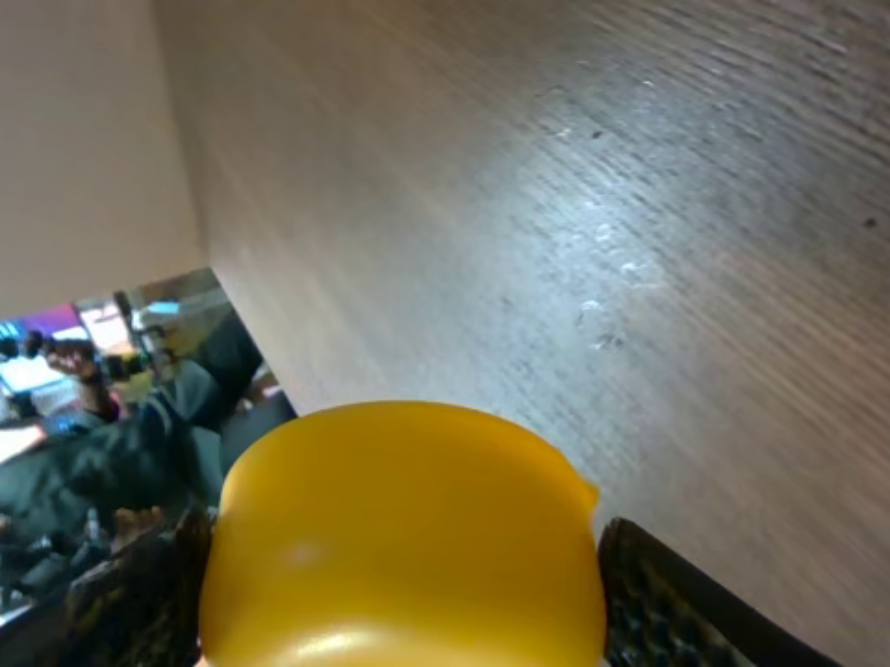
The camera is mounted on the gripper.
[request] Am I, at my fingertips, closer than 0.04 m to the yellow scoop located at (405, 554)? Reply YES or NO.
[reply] YES
